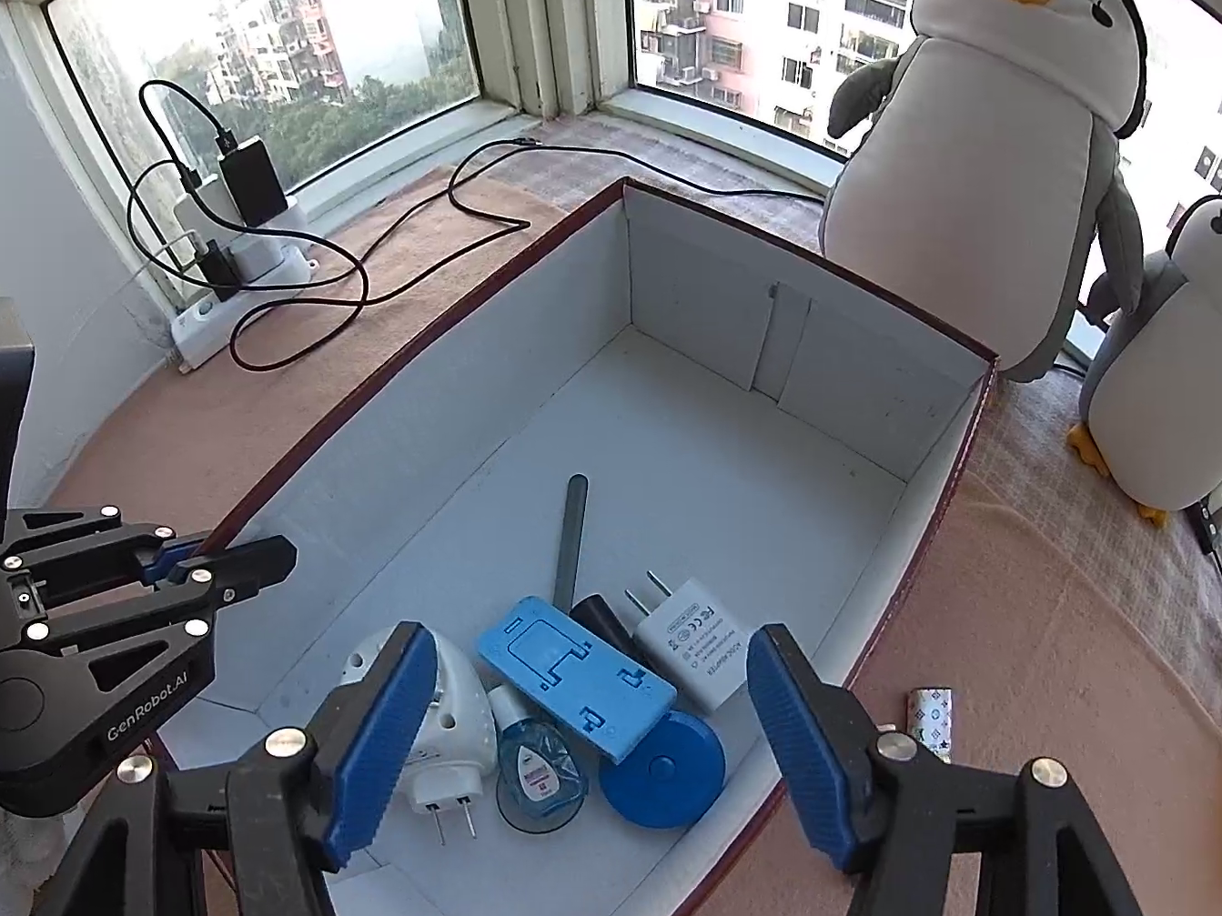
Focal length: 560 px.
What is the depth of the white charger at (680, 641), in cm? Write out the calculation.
Real span ≈ 3.6 cm
Edge pixels: (655, 664), (721, 605)
Span in pixels = sqrt((721 - 655)^2 + (664 - 605)^2) = 89 px
Depth = focal length * real span / span in pixels = 560 * 3.6 / 89 = 22.7 cm
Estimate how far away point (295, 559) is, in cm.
19.7
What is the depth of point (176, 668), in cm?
11.4
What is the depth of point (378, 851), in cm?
19.4
